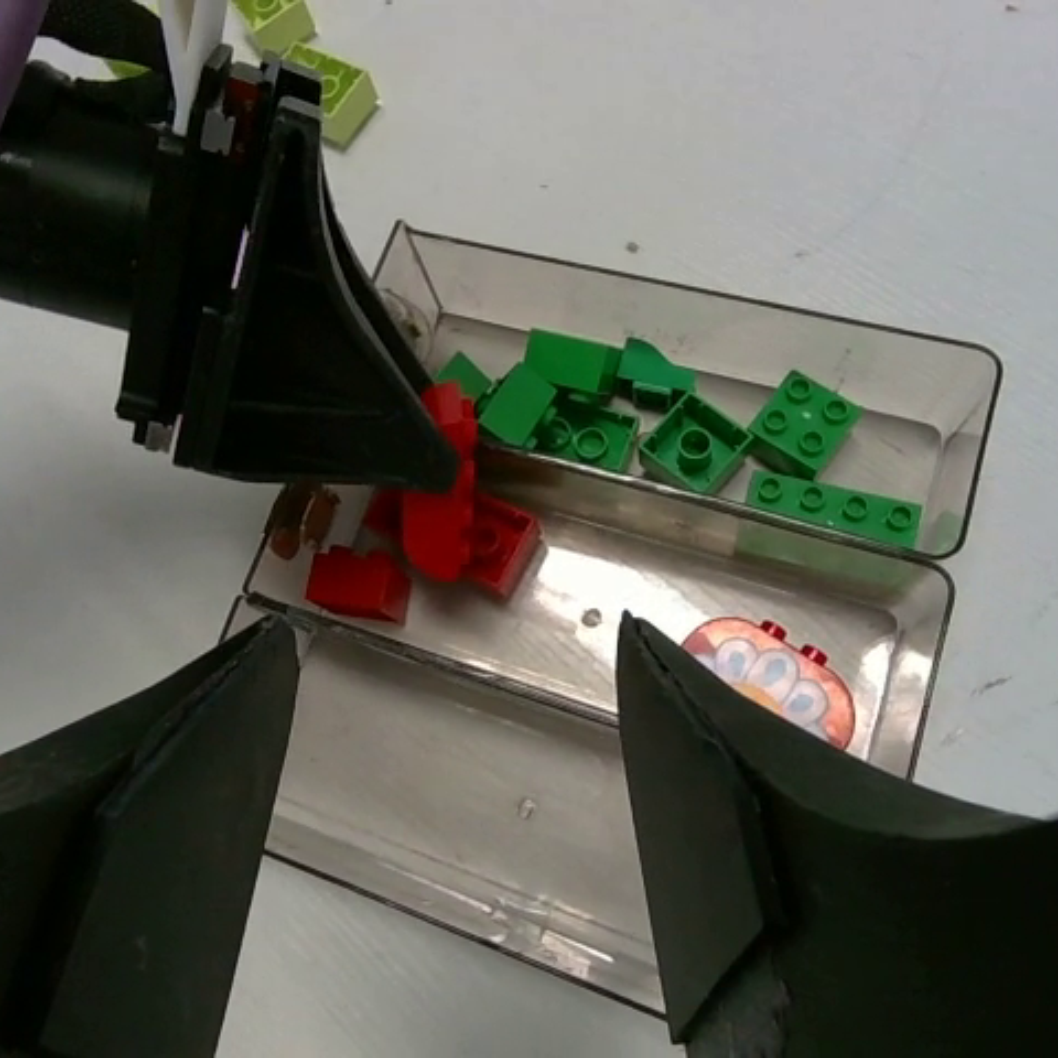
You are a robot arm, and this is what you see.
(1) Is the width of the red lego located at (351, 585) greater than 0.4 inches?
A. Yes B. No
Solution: A. Yes
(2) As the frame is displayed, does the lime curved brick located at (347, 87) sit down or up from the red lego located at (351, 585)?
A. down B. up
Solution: B. up
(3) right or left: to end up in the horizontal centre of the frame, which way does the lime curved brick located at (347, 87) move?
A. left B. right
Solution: B. right
